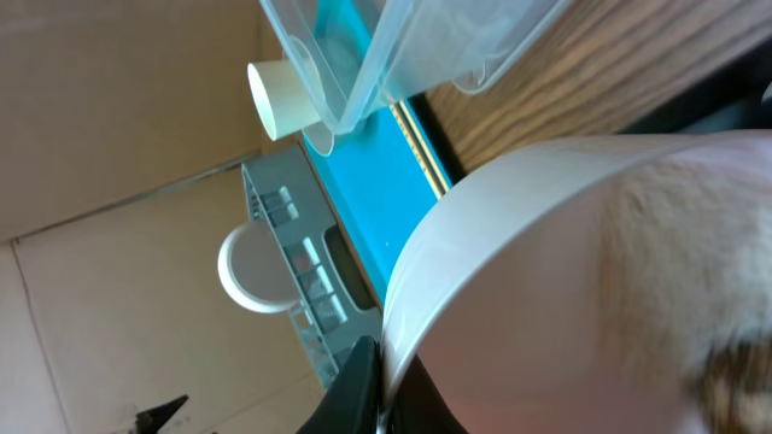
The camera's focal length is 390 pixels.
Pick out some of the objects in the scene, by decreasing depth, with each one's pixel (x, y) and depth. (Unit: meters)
gray plastic basket: [335, 309], 0.641 m
blue tray: [380, 181], 0.436 m
white cup: [284, 106], 0.368 m
clear plastic container: [483, 34], 0.216 m

